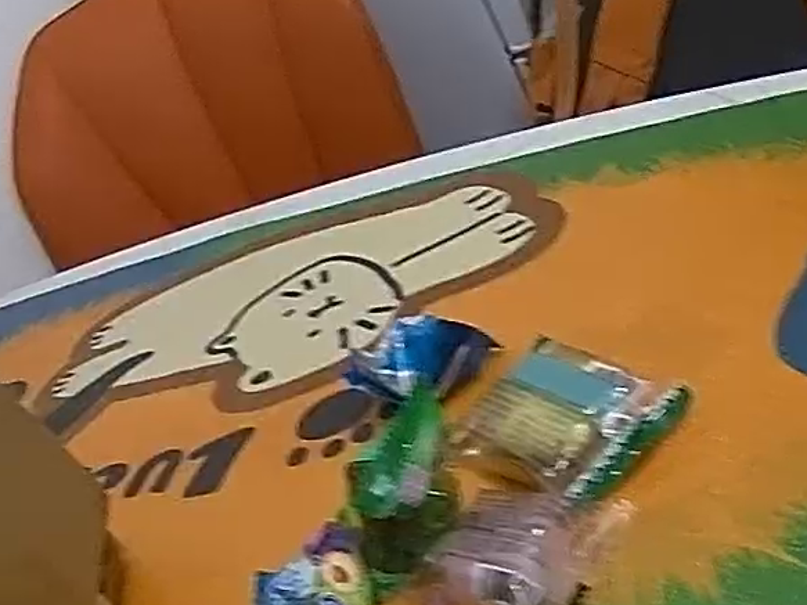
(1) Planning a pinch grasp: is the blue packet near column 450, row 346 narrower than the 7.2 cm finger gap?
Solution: Yes
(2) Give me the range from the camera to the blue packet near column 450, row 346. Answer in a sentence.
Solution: From the lens, the blue packet near column 450, row 346 is about 38.8 cm away.
